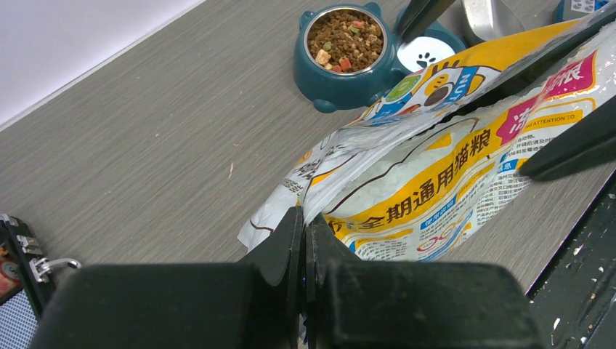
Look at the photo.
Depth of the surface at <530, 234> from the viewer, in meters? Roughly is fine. 0.39
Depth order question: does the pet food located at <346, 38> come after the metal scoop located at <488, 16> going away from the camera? no
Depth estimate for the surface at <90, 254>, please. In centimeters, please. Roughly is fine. 41
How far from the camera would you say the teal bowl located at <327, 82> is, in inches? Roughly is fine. 18
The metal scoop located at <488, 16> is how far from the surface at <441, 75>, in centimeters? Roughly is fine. 50
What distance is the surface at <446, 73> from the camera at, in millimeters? 152
